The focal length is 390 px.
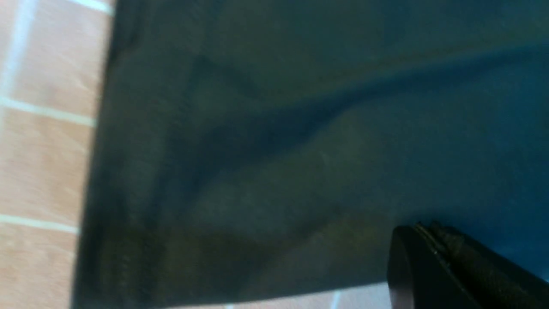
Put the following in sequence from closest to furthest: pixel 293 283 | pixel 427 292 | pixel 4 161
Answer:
pixel 427 292
pixel 4 161
pixel 293 283

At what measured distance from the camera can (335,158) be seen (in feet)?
0.516

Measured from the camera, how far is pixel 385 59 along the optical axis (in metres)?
0.157

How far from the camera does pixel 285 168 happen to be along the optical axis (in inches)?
6.06

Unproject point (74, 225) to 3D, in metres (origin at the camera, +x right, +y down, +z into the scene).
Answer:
(-0.070, 0.023, 0.136)

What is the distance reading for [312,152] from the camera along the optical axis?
156mm

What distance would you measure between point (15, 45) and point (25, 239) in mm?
64

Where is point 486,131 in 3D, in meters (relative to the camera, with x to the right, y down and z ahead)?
(0.091, -0.012, 0.169)

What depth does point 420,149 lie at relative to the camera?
0.162 metres

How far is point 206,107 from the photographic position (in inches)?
5.59

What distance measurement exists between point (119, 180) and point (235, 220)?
45mm

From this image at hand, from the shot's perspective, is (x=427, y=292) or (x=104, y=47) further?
(x=104, y=47)

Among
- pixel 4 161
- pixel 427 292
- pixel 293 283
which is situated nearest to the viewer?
pixel 427 292

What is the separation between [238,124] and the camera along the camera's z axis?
14.6 cm

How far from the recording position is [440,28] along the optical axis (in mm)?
162

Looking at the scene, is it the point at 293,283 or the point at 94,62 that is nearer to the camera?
the point at 94,62

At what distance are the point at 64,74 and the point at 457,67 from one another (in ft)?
0.491

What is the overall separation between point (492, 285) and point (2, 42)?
15.3 cm

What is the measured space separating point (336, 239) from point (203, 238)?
0.055m

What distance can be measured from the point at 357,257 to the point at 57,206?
0.117 metres

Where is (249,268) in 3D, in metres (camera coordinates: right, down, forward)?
(-0.011, 0.044, 0.156)

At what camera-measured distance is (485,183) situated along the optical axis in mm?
169

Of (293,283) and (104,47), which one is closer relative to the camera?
(104,47)
